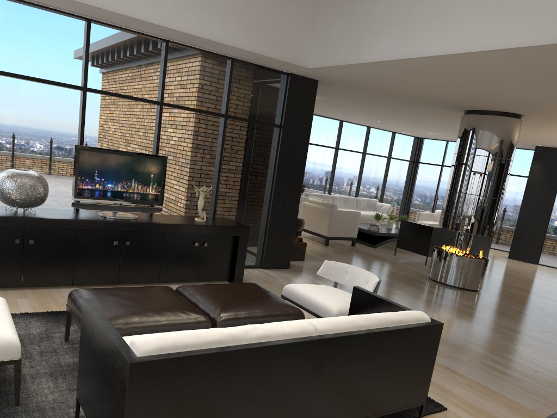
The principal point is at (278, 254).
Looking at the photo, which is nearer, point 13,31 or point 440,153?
point 13,31

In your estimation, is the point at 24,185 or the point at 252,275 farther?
the point at 252,275

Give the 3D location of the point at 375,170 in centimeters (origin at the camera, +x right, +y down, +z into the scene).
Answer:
(271, -237, 1338)

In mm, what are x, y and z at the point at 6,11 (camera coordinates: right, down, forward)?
(-2625, -2355, 4640)

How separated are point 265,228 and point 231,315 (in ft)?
11.3

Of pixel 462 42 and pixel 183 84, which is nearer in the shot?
pixel 462 42

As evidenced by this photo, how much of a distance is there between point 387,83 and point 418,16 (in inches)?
63.4

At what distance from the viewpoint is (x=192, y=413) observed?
2.16 meters

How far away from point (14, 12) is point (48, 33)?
12.8 inches

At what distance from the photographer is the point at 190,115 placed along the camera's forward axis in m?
5.91

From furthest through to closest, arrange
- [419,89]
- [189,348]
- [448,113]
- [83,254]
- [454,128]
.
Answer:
[454,128]
[448,113]
[419,89]
[83,254]
[189,348]

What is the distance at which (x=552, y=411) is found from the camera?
3.79 meters

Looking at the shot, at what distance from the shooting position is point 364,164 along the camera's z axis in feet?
43.0

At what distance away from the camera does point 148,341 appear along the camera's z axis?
81.0 inches

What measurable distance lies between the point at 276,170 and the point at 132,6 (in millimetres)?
2763

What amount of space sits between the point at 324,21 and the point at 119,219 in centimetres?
333

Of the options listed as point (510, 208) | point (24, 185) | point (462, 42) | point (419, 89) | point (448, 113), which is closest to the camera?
point (462, 42)

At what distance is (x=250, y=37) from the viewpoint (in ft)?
17.7

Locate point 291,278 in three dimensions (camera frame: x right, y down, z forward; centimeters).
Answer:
(18, 33, 668)

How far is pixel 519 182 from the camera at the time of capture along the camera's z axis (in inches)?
499

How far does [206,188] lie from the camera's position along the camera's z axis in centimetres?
571

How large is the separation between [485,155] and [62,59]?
5.81 m

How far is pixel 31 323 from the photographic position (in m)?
3.93
